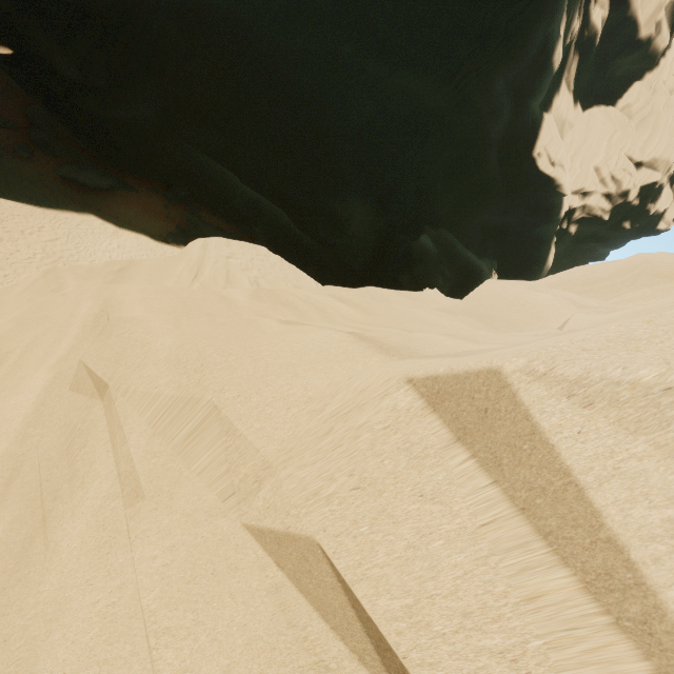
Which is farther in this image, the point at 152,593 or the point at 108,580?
the point at 108,580

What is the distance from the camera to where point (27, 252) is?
18.7 m

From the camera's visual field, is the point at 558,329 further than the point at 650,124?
No

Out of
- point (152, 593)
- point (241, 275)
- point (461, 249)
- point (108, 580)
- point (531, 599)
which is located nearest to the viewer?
point (531, 599)

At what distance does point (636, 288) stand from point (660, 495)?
7.00 m

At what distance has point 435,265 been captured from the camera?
3562cm

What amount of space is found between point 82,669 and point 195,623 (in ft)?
4.81

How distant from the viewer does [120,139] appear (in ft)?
78.1

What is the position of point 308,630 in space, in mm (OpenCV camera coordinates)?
(-131, 1322, 1519)

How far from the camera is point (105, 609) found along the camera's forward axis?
2.47 m

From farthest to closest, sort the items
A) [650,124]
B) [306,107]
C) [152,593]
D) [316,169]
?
1. [650,124]
2. [316,169]
3. [306,107]
4. [152,593]

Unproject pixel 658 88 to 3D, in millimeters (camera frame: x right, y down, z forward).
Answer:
(44512, -34313, 46625)

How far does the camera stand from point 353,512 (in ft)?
4.36

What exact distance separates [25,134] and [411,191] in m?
31.6

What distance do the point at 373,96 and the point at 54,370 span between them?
31.6m

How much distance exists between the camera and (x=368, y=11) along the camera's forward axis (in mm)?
22797

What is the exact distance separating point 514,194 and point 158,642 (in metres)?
47.1

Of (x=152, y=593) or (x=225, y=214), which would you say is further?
(x=225, y=214)

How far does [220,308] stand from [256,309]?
0.57 metres

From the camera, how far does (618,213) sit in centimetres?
4900

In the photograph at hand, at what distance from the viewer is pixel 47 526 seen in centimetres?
337

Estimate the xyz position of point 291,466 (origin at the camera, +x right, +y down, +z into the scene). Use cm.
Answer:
(-23, 65, 169)

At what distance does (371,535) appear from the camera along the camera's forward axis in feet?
4.12
